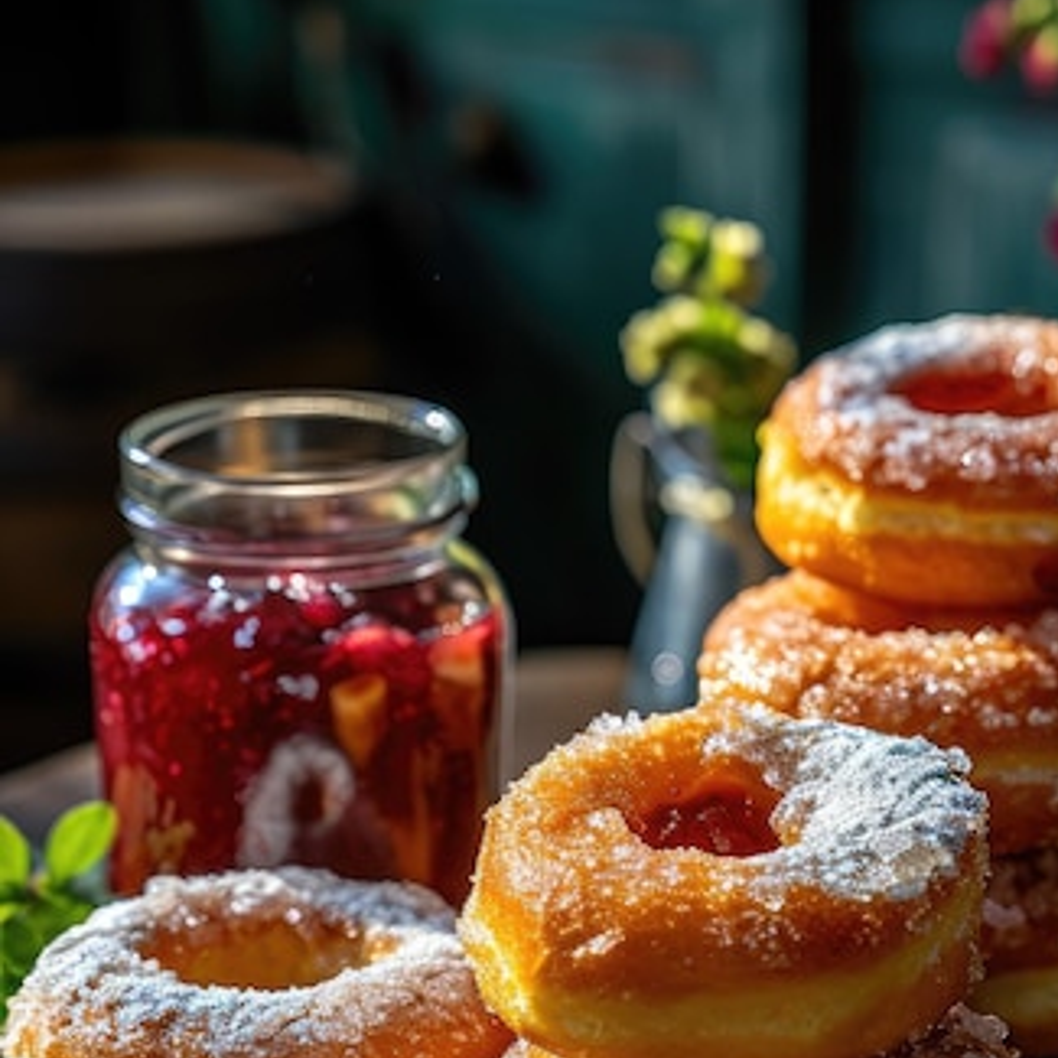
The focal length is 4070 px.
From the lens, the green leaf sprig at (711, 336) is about 95.7 cm away.
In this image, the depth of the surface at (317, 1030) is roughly 72.1 cm.
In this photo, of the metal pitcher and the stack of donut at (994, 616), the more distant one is the metal pitcher.
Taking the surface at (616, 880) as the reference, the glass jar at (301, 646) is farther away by 12.4 cm.
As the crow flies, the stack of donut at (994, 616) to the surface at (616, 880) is 12.4 cm.
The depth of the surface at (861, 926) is 67.3 cm.
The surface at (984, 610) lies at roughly 77.2 cm from the camera.
